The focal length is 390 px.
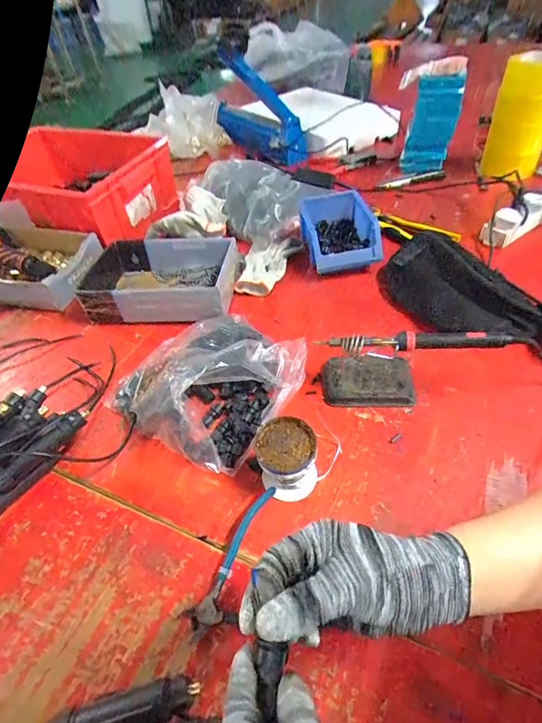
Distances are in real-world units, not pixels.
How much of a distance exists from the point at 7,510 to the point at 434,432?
522 mm

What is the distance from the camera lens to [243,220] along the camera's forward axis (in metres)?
0.816

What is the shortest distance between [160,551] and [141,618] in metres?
0.061

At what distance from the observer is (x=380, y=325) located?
63.8cm

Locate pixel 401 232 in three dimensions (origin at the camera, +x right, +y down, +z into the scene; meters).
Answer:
(0.255, -0.252, 0.772)

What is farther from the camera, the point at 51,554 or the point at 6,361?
the point at 6,361

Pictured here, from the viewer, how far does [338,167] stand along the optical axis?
1.024m

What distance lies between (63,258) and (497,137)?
2.983 feet

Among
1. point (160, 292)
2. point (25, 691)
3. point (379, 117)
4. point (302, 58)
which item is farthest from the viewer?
point (302, 58)

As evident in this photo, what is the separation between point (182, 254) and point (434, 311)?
1.526 ft

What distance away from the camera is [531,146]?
89.8cm

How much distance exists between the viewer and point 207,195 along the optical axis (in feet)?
2.813

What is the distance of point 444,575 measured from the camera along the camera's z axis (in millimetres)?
236

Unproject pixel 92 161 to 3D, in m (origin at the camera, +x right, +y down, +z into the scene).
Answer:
(-0.451, -0.504, 0.998)

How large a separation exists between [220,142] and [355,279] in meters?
0.731

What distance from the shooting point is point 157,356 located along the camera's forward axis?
0.558m

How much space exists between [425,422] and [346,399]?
10.3 cm

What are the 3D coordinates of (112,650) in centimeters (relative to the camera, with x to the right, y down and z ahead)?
(-14.6, 26.8, 36.6)

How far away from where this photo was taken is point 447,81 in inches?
32.27

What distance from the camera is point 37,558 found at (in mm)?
429

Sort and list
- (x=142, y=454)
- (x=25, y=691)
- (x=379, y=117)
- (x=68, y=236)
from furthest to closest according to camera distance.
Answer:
(x=379, y=117), (x=68, y=236), (x=142, y=454), (x=25, y=691)

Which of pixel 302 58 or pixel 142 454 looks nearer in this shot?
pixel 142 454

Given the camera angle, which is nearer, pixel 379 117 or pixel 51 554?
pixel 51 554
